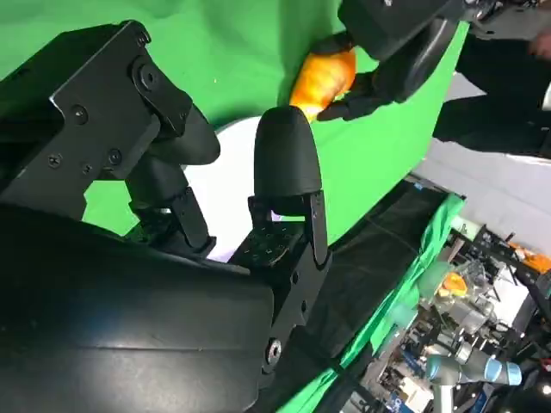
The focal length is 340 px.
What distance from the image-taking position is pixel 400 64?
0.262 meters

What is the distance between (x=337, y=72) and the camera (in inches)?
12.15

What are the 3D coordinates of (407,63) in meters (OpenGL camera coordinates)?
(0.101, 0.113, -0.257)

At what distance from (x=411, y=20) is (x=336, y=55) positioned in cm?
11.2

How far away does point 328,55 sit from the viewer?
30.5 cm

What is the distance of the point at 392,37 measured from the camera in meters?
0.204

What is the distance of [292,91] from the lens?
34.1 cm

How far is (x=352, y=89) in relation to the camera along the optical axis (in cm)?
32.7

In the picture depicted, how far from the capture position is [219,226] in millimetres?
357

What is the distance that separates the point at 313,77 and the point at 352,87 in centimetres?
4.2

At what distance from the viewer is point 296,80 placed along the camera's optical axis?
1.090 feet

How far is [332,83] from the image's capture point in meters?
0.314

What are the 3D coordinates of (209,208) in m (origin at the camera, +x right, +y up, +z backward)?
(-0.064, 0.001, -0.330)

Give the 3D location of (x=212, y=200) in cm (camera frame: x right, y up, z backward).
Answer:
(-6.1, 0.9, -32.7)
